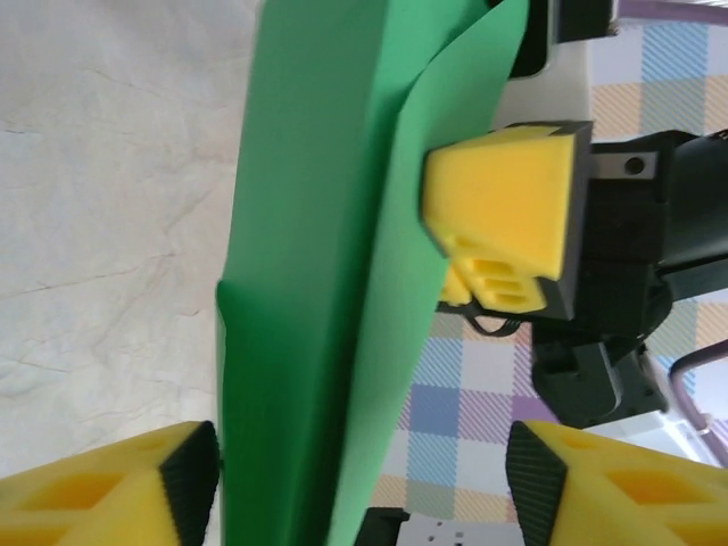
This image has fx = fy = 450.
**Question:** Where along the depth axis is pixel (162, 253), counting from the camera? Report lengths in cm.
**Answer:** 31.9 centimetres

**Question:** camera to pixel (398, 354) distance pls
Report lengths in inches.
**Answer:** 3.7 inches

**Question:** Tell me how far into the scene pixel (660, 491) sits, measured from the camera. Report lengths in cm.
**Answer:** 6.7 centimetres

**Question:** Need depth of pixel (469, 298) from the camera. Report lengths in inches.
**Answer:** 5.6 inches

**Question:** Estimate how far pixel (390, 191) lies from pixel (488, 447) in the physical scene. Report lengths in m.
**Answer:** 0.788 metres

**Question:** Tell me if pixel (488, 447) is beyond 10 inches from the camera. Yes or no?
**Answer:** yes

